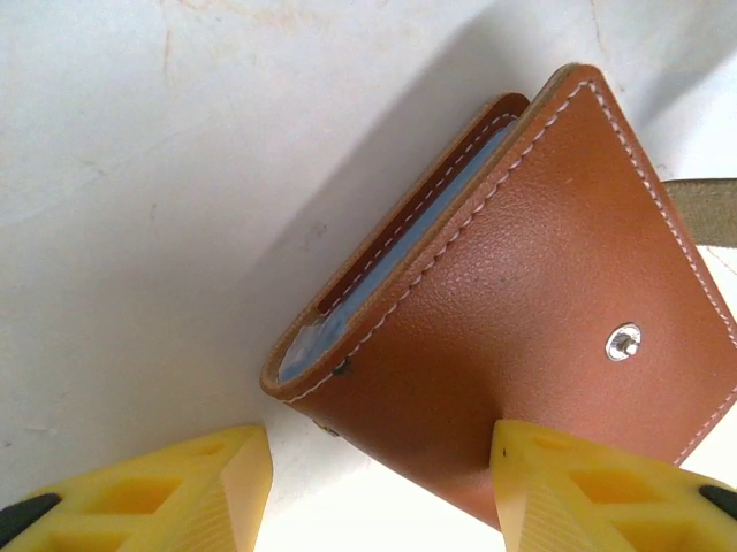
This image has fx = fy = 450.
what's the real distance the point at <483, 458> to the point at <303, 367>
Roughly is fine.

4 centimeters

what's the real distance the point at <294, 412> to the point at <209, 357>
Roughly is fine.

2 centimeters

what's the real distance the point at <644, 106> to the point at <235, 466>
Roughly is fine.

12 centimeters

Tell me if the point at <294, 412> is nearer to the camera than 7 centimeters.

no

